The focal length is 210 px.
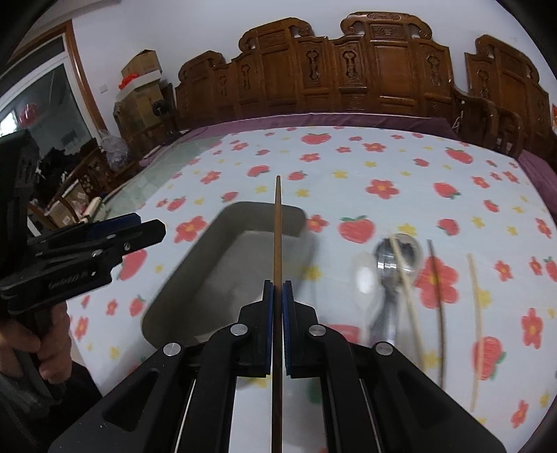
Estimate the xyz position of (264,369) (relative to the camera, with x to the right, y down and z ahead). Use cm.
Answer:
(-0.4, 4.8, 6.6)

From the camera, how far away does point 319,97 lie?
1.057 m

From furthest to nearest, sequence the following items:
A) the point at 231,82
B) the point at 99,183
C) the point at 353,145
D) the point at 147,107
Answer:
the point at 147,107 > the point at 231,82 > the point at 99,183 > the point at 353,145

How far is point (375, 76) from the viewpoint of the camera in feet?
2.742

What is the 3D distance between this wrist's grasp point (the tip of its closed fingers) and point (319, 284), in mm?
116

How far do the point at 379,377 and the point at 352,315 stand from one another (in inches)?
6.12

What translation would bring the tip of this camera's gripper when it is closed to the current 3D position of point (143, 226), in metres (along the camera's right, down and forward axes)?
(-0.100, -0.043, 0.008)

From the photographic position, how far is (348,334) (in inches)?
7.28

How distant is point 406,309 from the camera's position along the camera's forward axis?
0.184 metres

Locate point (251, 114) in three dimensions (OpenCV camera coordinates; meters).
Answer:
(-0.182, -0.843, 1.325)

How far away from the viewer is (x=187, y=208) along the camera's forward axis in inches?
16.61

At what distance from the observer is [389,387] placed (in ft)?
0.150

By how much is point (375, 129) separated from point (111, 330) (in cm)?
75.3

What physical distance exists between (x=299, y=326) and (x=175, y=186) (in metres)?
0.550

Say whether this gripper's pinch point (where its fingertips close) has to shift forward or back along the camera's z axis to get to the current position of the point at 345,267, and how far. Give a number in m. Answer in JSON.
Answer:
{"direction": "forward", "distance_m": 0.110}

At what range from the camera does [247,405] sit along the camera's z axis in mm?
154

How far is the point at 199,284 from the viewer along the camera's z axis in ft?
0.856

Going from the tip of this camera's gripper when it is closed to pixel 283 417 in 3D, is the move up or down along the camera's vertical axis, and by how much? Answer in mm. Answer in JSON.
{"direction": "down", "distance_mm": 126}

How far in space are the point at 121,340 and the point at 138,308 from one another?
0.060 metres

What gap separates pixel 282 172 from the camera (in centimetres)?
42.7

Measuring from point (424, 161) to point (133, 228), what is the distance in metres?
0.496

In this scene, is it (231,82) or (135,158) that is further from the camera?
(135,158)

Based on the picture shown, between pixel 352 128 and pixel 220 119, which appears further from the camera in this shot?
pixel 220 119

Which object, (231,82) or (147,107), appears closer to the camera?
(231,82)

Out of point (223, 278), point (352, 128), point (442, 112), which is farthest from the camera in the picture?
point (442, 112)

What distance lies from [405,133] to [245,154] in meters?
0.448

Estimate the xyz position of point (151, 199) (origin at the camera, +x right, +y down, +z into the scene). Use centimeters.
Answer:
(-34.7, -9.7, 51.5)
